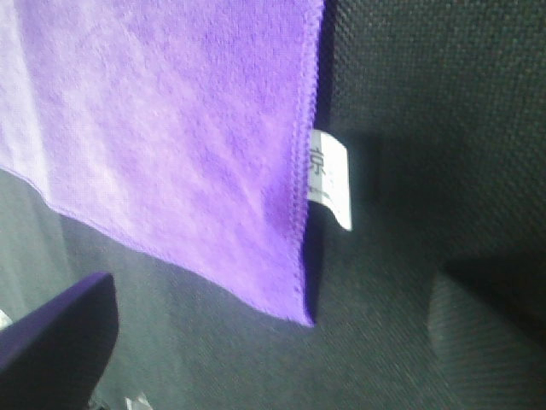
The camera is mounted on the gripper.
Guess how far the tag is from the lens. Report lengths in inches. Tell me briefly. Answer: Depth: 5.2 inches.
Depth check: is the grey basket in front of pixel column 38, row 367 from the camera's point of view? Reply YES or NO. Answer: I can't tell, because I don't see any grey basket.
